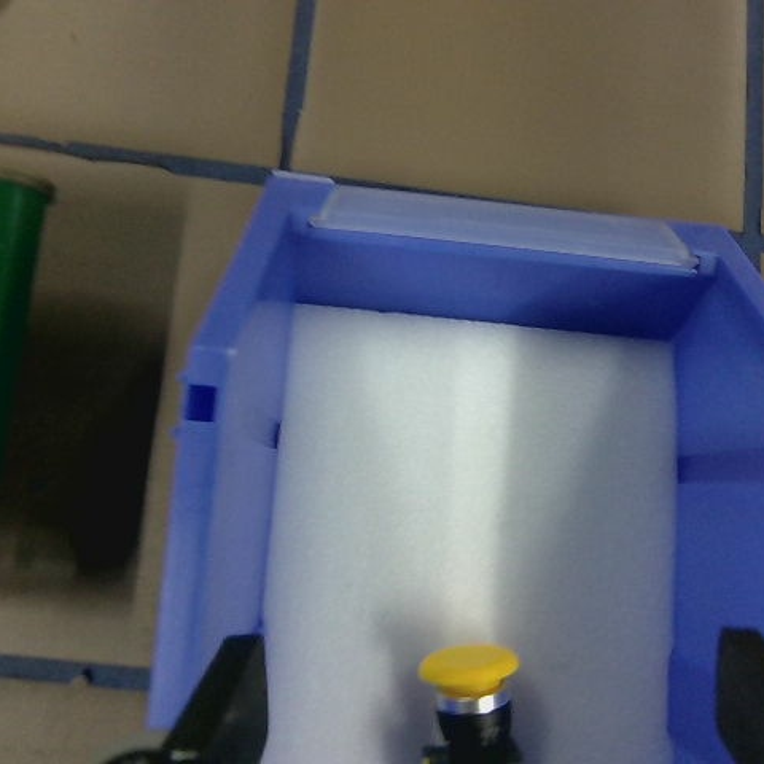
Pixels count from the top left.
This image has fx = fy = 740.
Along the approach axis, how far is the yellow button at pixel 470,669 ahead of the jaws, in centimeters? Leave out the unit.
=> 11.4
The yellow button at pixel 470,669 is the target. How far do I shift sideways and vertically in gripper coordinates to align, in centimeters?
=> right by 0.2, down by 6.4
